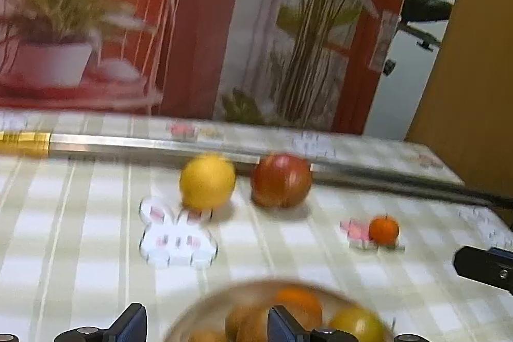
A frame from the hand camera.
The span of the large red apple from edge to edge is 65 millimetres.
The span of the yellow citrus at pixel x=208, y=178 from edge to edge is 55 millimetres.
